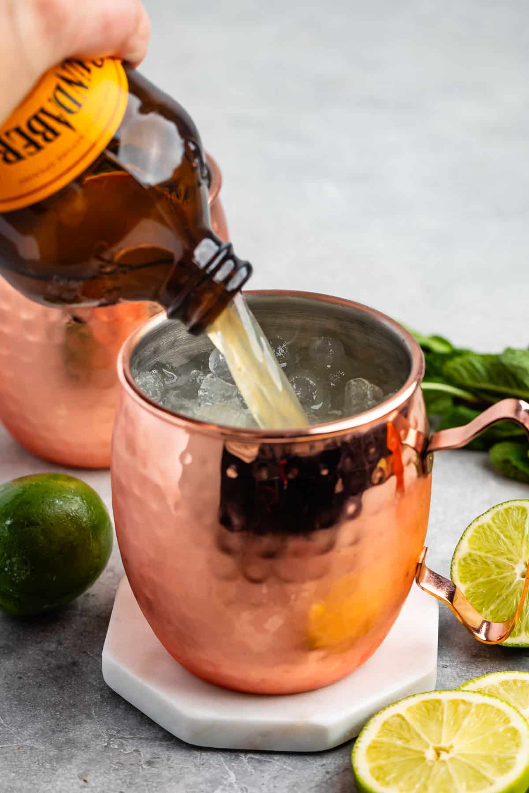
From the camera, how far is the mug rim seen at [288, 432]?
Answer: 0.428 m
the depth at the hexagonal coaster seen at [266, 713]?
Answer: 0.472 m
Tell me the distance between the bottle neck seen at [204, 283] and the mug rim seen at [288, 432].
Answer: 0.049 m
Depth check: is the spot at pixel [189, 390] in front of the bottle neck seen at [204, 283] from the camera's point of view?
Answer: Nope
distance camera the spot at pixel [291, 665]
Answer: 0.460 m
